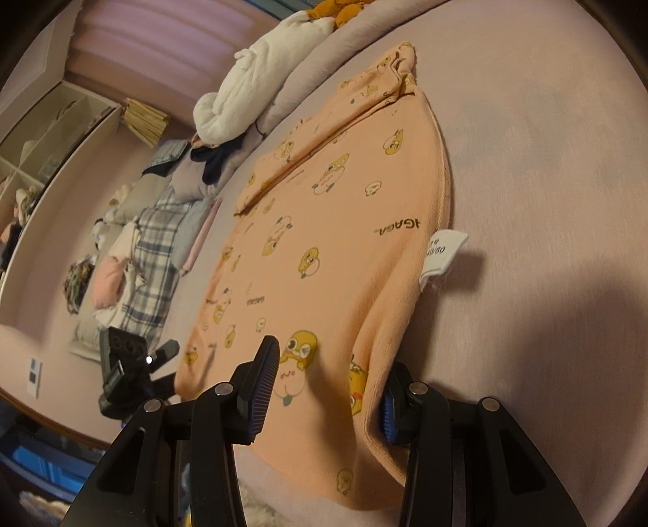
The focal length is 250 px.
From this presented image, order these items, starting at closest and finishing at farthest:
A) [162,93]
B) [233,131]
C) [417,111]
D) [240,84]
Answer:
[417,111], [240,84], [233,131], [162,93]

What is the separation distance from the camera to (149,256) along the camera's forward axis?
770mm

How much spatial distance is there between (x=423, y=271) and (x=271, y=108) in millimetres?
632

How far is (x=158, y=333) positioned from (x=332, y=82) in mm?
897

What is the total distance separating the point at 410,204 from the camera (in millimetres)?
123

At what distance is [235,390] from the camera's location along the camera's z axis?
0.08 meters

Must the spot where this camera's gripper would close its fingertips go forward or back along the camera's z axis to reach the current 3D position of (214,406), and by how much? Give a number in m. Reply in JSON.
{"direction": "back", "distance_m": 0.056}

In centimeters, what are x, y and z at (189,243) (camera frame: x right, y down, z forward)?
(-36.3, -10.3, 61.8)

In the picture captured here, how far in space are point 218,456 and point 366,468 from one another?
0.07m

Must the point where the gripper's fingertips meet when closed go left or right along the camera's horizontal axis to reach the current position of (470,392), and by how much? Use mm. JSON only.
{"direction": "right", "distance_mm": 51}

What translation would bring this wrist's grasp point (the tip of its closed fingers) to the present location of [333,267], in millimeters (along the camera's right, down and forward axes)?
(5, -45, 31)

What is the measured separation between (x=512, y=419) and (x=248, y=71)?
28.30 inches

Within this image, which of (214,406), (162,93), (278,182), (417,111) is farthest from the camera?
(162,93)

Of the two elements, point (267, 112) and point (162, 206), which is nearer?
point (267, 112)

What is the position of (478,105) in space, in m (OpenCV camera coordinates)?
(0.098, -0.112, 0.109)

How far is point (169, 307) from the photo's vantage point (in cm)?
75.4

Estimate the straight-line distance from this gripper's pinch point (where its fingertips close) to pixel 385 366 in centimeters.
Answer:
4.2

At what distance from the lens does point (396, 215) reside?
0.428 ft

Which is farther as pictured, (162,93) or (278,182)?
(162,93)

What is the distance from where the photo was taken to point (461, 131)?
0.11 metres

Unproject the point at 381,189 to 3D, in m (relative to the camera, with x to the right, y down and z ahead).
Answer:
(0.035, -0.056, 0.145)

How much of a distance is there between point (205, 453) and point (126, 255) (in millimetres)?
1011

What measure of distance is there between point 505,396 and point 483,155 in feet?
0.37

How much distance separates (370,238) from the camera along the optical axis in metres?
0.14

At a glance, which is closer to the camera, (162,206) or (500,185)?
(500,185)

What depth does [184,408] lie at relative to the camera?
77 mm

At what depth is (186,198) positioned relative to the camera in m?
0.88
